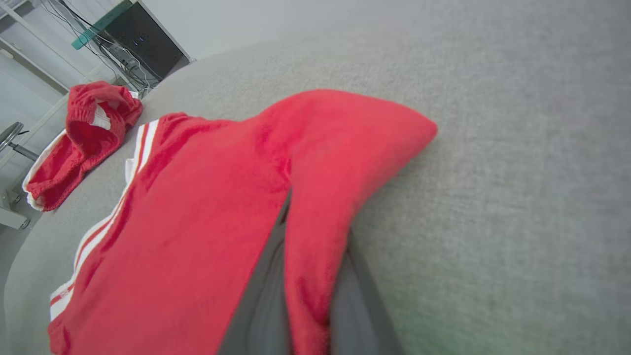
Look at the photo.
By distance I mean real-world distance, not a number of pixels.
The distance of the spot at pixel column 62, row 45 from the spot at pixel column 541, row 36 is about 2.965 m.
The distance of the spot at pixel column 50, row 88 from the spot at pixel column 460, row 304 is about 2.946 m.
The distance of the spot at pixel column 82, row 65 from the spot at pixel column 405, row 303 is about 2.939 m.
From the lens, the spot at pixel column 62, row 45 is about 1.874 m away.
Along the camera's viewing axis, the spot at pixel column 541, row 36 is 0.130 m out.
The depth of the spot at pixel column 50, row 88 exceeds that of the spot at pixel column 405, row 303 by 1.791 m.
